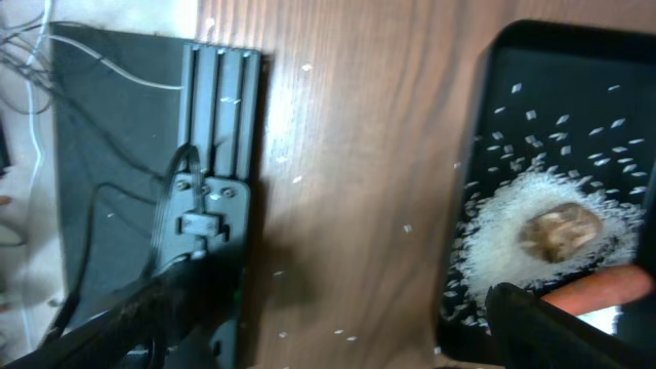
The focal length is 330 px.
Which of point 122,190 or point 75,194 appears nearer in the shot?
point 122,190

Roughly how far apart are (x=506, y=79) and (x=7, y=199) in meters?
0.451

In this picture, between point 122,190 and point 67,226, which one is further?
point 67,226

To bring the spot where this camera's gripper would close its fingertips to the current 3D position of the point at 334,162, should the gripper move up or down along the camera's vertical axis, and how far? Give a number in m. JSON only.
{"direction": "up", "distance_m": 0.053}

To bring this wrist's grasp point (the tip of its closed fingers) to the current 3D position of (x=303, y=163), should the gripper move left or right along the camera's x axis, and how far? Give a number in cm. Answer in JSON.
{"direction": "left", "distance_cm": 2.2}

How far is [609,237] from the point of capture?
0.954 feet

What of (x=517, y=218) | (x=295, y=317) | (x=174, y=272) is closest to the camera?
(x=174, y=272)

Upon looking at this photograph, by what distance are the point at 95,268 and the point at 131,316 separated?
29.8cm

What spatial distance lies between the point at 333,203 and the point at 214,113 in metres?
0.123

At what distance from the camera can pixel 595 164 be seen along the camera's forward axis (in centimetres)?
27.9

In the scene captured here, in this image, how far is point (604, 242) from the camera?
29.2 centimetres

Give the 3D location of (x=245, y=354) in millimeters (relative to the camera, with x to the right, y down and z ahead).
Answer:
(-84, 167, 327)

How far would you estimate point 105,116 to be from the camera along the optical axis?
28.6 cm

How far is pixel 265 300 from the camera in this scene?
12.37 inches

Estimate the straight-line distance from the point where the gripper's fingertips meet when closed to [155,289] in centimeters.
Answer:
4.6

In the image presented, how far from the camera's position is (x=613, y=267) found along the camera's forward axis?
28.6 centimetres

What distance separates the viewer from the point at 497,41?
255mm

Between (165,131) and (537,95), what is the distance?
0.313m

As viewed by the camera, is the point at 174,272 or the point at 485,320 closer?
the point at 174,272

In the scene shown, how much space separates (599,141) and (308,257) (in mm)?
267

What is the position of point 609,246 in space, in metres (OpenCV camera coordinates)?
(0.247, 0.055, 0.292)

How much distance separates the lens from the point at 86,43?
275mm

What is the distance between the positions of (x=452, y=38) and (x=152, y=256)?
0.293 meters

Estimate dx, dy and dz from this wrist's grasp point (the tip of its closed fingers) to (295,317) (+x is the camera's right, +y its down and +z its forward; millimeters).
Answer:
(-33, 92, 222)

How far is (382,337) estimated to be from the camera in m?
0.319

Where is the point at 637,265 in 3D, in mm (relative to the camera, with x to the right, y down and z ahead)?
(268, 71, 288)

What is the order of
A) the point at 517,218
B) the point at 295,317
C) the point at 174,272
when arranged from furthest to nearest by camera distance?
the point at 295,317 → the point at 517,218 → the point at 174,272
